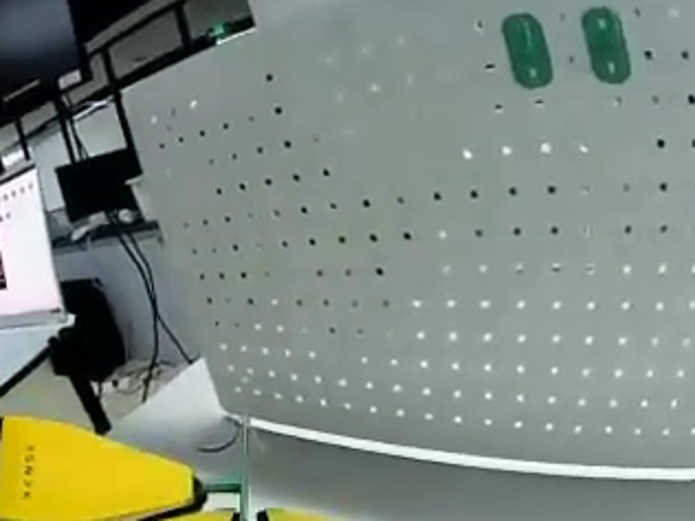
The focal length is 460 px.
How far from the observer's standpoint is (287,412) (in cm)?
44.8

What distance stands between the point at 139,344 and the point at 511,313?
247.9 centimetres

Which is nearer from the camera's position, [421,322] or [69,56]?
[421,322]

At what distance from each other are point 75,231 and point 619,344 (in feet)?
9.443

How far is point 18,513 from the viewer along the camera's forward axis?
72 millimetres

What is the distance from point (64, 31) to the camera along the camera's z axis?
42.5 centimetres

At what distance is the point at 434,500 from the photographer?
1.122ft

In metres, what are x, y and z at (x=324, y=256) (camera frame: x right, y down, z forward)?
(-0.018, -0.003, 0.361)

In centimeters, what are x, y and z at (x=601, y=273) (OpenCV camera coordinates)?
(17.0, 0.6, 27.5)

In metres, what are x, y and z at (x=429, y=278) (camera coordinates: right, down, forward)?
(0.060, 0.012, 0.330)

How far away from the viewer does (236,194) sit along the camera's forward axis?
0.375 m

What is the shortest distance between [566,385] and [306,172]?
249mm

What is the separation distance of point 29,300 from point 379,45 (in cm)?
62.0

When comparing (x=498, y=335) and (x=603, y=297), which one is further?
(x=498, y=335)

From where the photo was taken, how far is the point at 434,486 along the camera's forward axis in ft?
1.171

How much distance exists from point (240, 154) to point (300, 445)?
284mm

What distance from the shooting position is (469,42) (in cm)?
25.8

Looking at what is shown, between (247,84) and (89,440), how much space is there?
298 mm

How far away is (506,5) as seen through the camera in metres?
0.238

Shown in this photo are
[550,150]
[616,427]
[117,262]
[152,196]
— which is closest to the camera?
[550,150]

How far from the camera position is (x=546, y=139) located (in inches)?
10.30

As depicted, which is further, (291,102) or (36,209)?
(36,209)

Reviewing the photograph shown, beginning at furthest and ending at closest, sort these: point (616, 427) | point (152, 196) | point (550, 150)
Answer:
point (152, 196)
point (616, 427)
point (550, 150)
